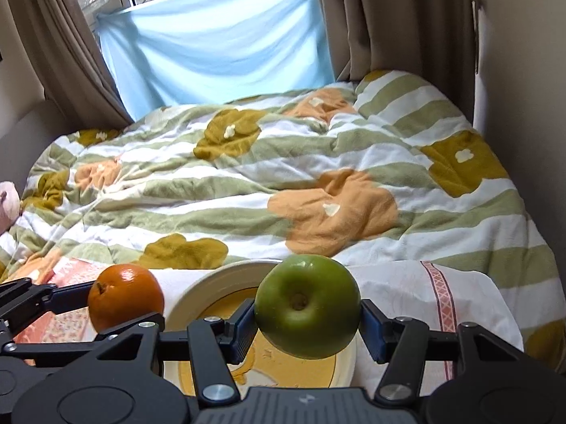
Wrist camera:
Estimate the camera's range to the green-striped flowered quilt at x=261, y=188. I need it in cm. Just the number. 74.3
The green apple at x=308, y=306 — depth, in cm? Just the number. 11.8
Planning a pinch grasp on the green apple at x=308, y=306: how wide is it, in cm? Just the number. 4.5
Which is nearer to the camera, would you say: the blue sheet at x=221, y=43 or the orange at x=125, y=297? orange
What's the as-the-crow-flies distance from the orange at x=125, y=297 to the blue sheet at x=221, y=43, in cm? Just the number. 141.8
